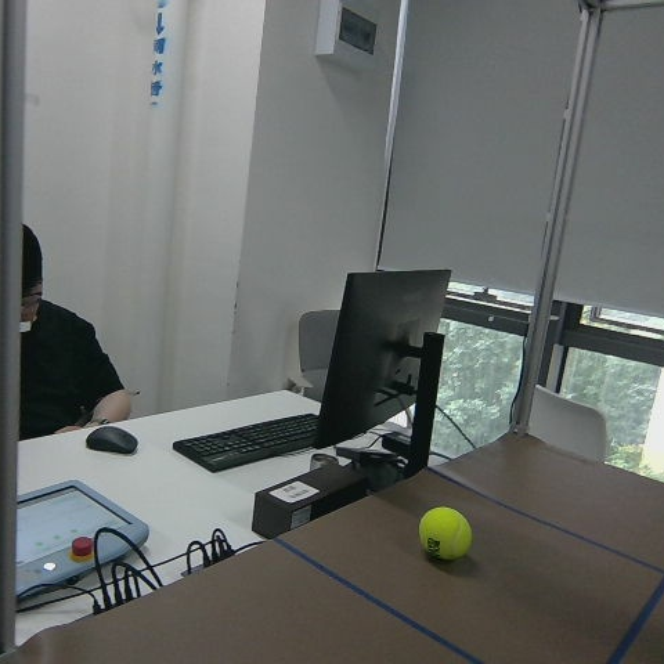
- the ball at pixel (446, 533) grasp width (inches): 2.6
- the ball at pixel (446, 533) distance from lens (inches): 33.4
